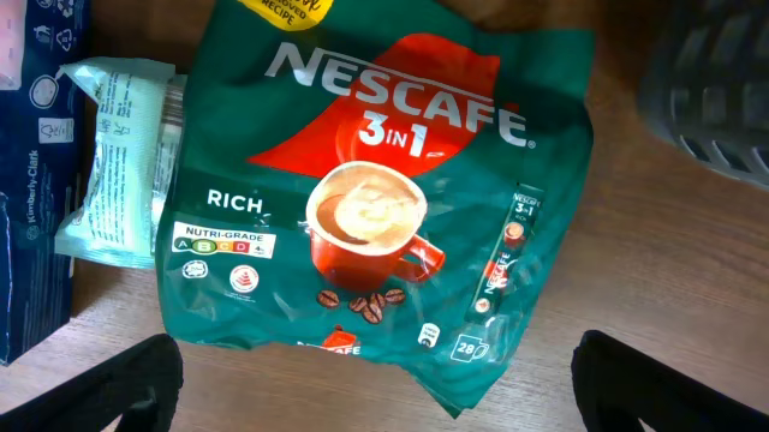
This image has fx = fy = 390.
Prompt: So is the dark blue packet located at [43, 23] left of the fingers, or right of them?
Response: Left

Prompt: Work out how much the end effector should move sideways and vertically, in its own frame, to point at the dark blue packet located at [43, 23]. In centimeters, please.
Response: Left 16.5 centimeters; up 7.4 centimeters

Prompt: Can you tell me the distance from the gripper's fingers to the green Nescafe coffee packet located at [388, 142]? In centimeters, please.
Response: 10.9 centimeters

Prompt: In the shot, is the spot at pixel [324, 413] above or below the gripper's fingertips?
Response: Below

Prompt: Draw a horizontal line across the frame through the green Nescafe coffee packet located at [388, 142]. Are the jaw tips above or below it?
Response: Below

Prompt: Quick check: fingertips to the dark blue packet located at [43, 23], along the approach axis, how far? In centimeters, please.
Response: 13.8 centimeters

